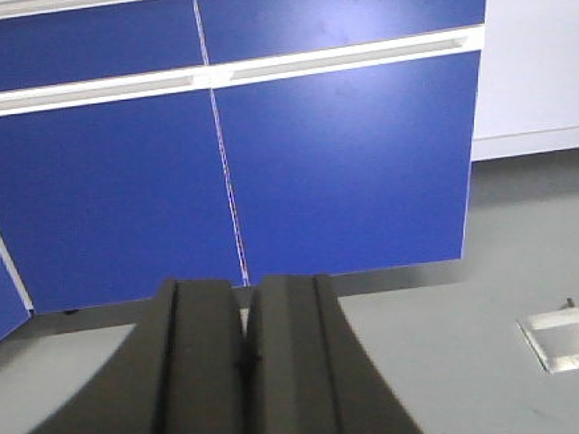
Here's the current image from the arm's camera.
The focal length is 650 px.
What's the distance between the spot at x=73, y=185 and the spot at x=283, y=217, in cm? 34.2
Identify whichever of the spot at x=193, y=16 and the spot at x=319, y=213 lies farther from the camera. spot at x=319, y=213
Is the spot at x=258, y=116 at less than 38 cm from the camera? No
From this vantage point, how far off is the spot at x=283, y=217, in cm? 109.0
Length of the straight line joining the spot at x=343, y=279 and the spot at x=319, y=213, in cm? 24.0
